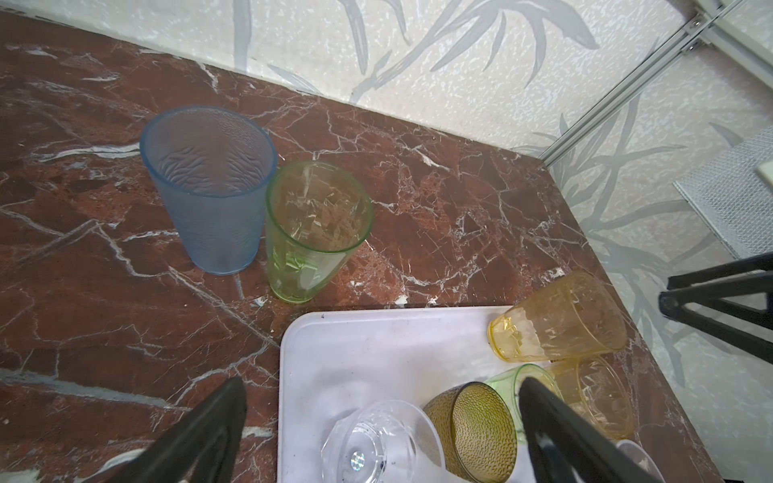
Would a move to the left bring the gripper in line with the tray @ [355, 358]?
yes
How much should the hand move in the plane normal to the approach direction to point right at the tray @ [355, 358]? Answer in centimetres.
3.2 cm to the left, 15.8 cm down
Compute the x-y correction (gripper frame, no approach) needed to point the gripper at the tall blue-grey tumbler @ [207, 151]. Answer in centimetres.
15.4 cm to the left, 4.6 cm up
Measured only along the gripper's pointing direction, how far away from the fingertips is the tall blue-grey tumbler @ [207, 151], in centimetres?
~18.2 cm
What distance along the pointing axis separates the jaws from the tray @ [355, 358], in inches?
~6.0 in
